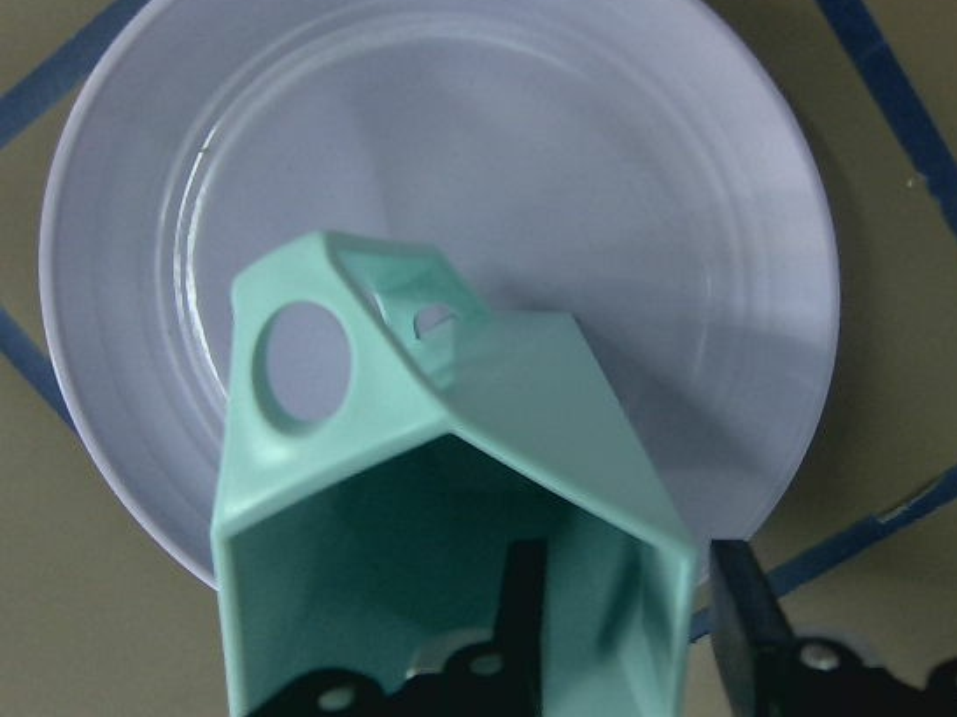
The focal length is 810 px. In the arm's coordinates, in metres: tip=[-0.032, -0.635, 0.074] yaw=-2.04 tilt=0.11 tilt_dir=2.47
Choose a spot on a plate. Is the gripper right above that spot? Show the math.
Plate: at (461, 76)
Going straight down, the gripper lands at: (628, 591)
Offset right in the picture ≈ -0.039 m
Offset up in the picture ≈ 0.101 m
Picture right, in the arm's axes = (cos(yaw), sin(yaw)) = (cos(-2.04), sin(-2.04)) = (-0.452, -0.892)
Picture up, in the arm's axes = (-sin(yaw), cos(yaw)) = (0.892, -0.452)
Move = offset right × picture right + offset up × picture up = -0.039 × (-0.452, -0.892) + 0.101 × (0.892, -0.452) = (0.108, -0.011) m
New position = tip + move = (-0.032, -0.635) + (0.108, -0.011) = (0.076, -0.646) m
Length of the move = √(0.108² + (-0.011)²) = 0.109 m
Lined up (within 0.02 m)? 0.109 ≥ 0.02, so no
